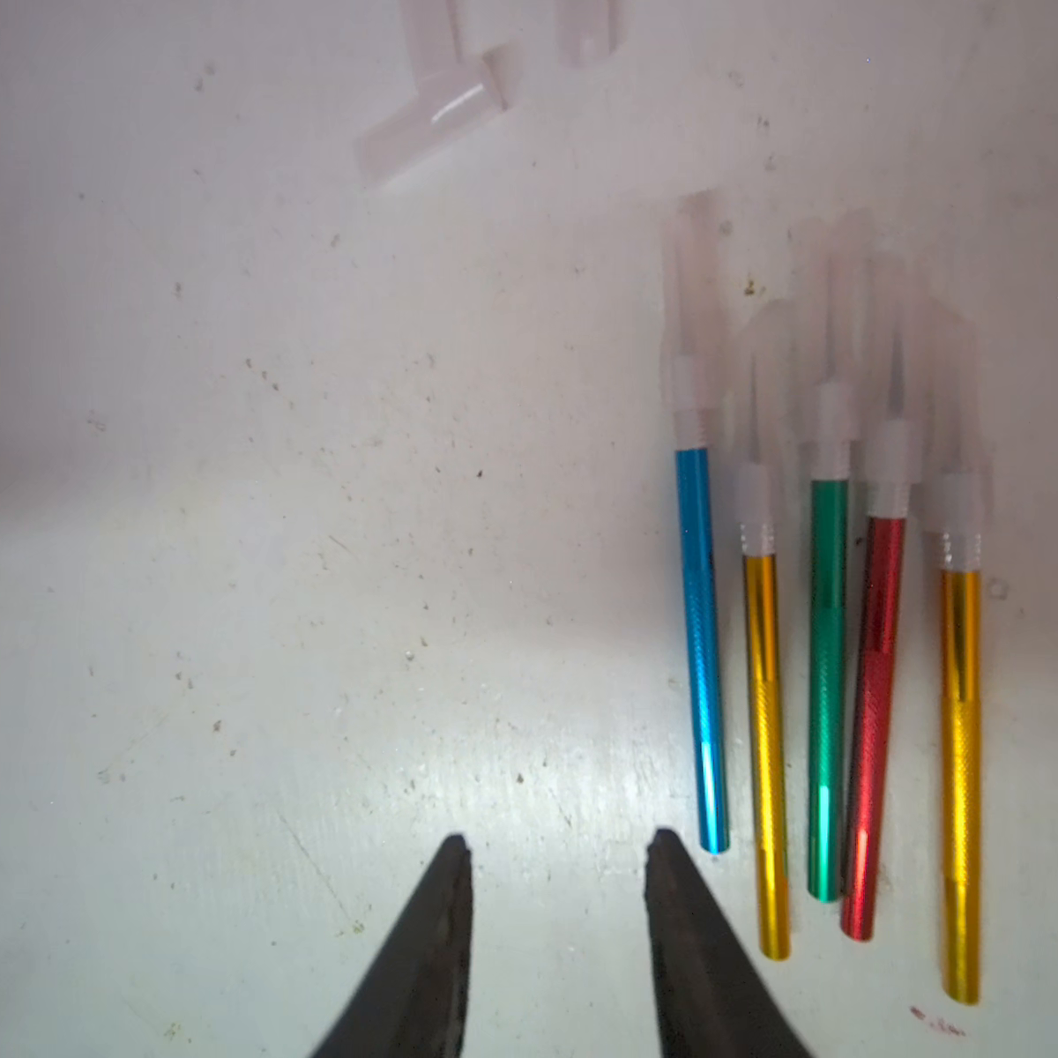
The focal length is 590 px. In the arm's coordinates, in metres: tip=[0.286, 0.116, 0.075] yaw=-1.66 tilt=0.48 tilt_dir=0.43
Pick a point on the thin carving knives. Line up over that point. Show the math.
Thin carving knives: at (828, 696)
Where the gripper would land: (630, 717)
Error right in the picture ~ 0.047 m
Error up in the picture ~ 0.012 m
Picture right, in the arm's axes = (cos(yaw), sin(yaw)) = (cos(-1.66), sin(-1.66)) = (-0.089, -0.996)
Picture up, in the arm's axes = (-sin(yaw), cos(yaw)) = (0.996, -0.089)
Move = error right * picture right + error up * picture up = 0.047 * (-0.089, -0.996) + 0.012 * (0.996, -0.089) = (0.008, -0.048) m
Target = tip + move = (0.286, 0.116) + (0.008, -0.048) = (0.294, 0.068) m
Distance to move = sqrt(0.008**2 + (-0.048)**2) = 0.049 m
Lined up to begin with (within 0.02 m)? 0.049 >= 0.02, so no
